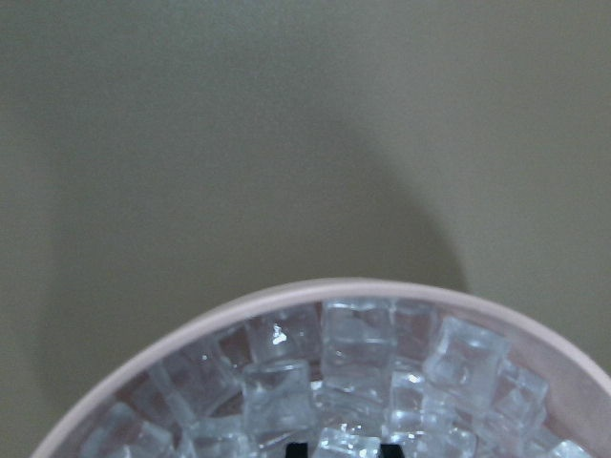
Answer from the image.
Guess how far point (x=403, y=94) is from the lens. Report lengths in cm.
20.4
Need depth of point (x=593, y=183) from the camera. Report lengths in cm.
22.0
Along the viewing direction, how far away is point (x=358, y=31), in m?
0.198
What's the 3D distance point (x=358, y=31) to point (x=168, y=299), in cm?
14.9
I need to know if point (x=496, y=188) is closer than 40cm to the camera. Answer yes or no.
yes
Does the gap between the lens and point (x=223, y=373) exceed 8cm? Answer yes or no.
yes
